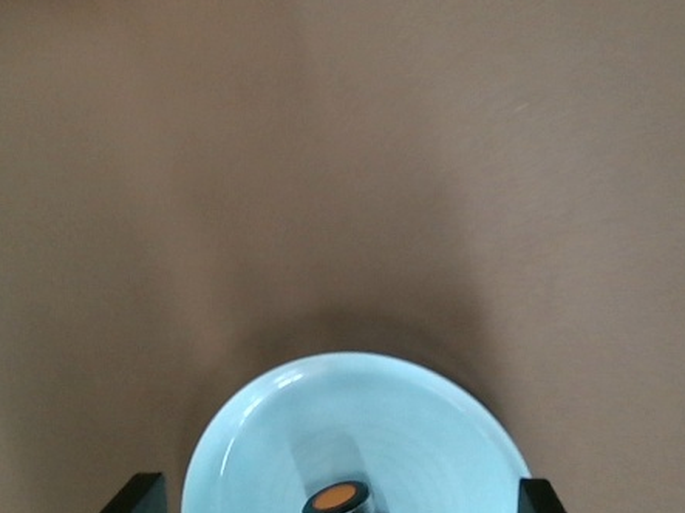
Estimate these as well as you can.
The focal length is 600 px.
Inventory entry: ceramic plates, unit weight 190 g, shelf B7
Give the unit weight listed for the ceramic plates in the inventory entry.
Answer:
190 g
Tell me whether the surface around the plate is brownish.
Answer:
Yes, it is brownish.
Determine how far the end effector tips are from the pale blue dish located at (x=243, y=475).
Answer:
The fingertips are 17.3 cm from the pale blue dish located at (x=243, y=475).
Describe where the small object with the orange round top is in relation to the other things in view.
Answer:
It is on the light blue plate, between the two black gripper fingers.
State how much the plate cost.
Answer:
Can't tell the price from the photo.
